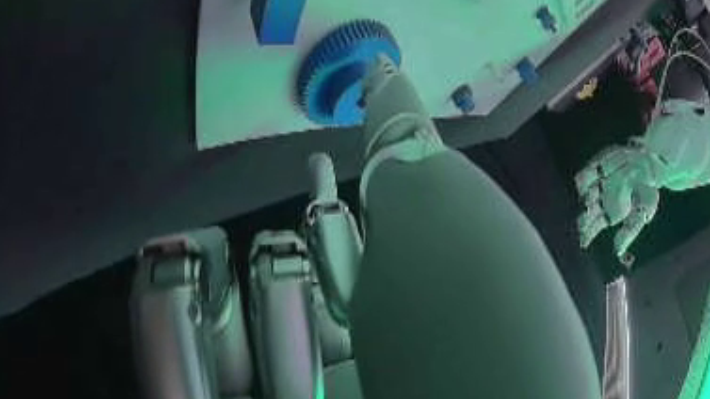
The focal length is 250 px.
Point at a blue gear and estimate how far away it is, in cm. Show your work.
Position in the image: (328, 85)
Endpoints: (314, 118), (377, 22)
Span in pixels = √((377 - 314)² + (118 - 22)²) = 115 px
Physical span ≈ 5.4 cm
Distance from the camera = focal length × physical span / span in pixels = 250 × 5.4 / 115 = 11.7 cm
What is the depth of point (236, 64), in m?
0.093
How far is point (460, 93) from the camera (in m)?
0.242
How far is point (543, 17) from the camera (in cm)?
18.5
